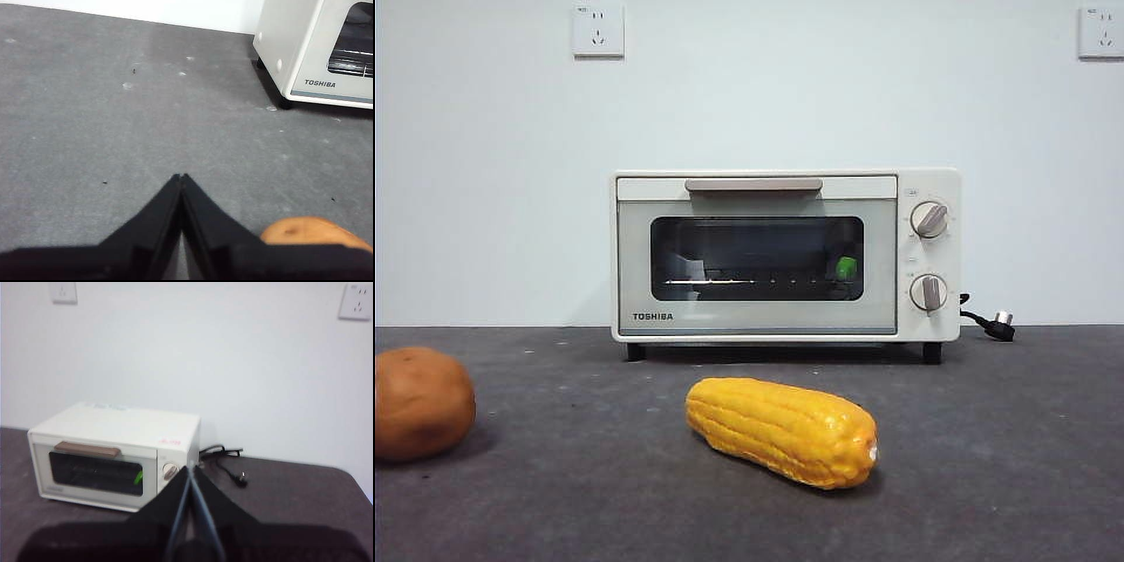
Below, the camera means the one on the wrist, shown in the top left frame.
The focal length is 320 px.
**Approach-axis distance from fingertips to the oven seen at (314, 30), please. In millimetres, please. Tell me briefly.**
277 mm or so.

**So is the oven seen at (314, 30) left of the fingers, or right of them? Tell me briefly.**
Right, judging by the image.

